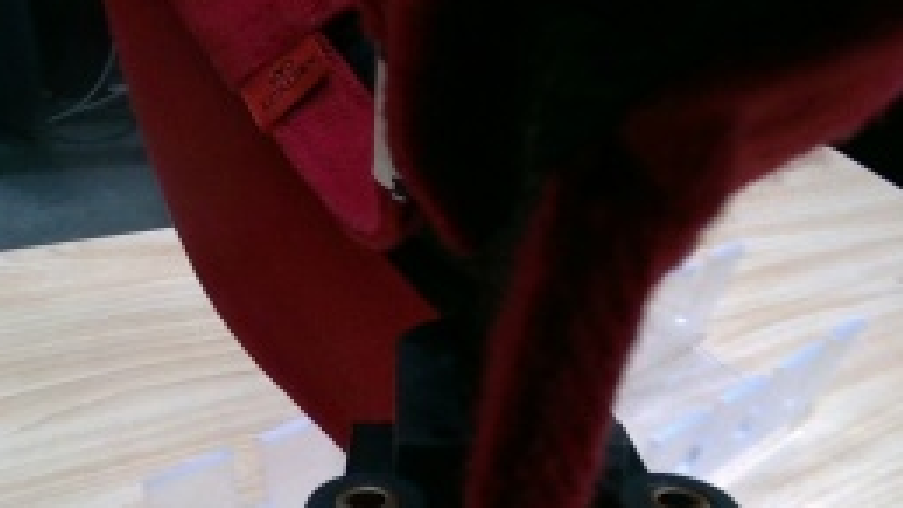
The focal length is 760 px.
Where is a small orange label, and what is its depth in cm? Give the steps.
Location: (295, 71)
Edges: (251, 108), (325, 55)
Apparent size = sqrt((325 - 251)^2 + (108 - 55)^2) = 91 px
True size ≈ 1.6 cm
Distance from the camera = focal length * true size / apparent size = 760 * 1.6 / 91 = 13.4 cm
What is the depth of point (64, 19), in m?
1.561
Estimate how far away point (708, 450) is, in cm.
30.6
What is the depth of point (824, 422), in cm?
37.2
